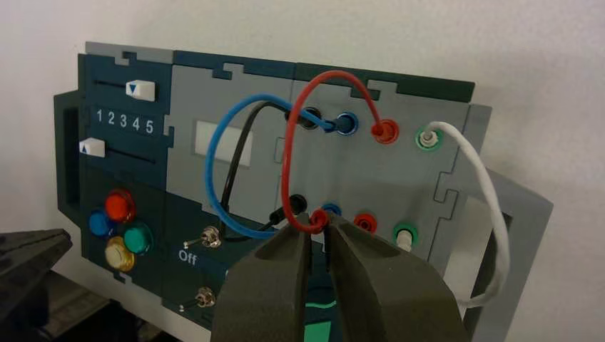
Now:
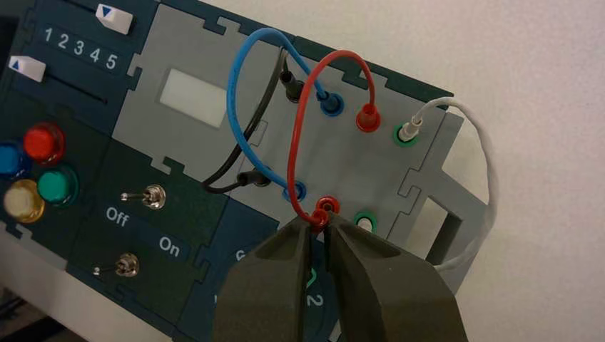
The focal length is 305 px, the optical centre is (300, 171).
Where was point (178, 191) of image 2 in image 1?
[229, 228]
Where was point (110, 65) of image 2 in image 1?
[150, 130]
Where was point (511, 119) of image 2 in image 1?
[569, 71]
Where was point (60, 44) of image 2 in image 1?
[110, 121]
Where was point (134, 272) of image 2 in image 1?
[212, 302]
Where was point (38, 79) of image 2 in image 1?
[102, 155]
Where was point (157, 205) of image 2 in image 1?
[216, 243]
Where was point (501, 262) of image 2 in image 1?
[589, 237]
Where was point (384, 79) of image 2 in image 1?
[395, 85]
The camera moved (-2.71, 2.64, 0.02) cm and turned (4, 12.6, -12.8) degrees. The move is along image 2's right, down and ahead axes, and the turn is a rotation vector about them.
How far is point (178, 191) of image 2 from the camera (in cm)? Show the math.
In image 1: (229, 228)
Lens distortion: small
Without the rotation = (229, 228) rotated by (-4, -12.6, 12.8) degrees = (137, 229)
Parallax in x = 137 − 178 = -41 px
Pixels from centre = 137 − 300 = -163 px
Depth = (focal length × move right − pixels from centre × move ahead) ÷ parallax = (305 × (-2.71) − (-163) × 0.02) ÷ (-41) = (-826.55 − (-3.26)) ÷ (-41) = -823.29 ÷ (-41) = 20.1 cm
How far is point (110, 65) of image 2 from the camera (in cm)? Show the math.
In image 1: (150, 130)
Lens distortion: small
Without the rotation = (150, 130) rotated by (-4, -12.6, 12.8) degrees = (71, 103)
Parallax in x = 71 − 110 = -39 px
Pixels from centre = 71 − 300 = -229 px
Depth = (focal length × move right − pixels from centre × move ahead) ÷ parallax = (305 × (-2.71) − (-229) × 0.02) ÷ (-39) = (-826.55 − (-4.58)) ÷ (-39) = -821.97 ÷ (-39) = 21.1 cm
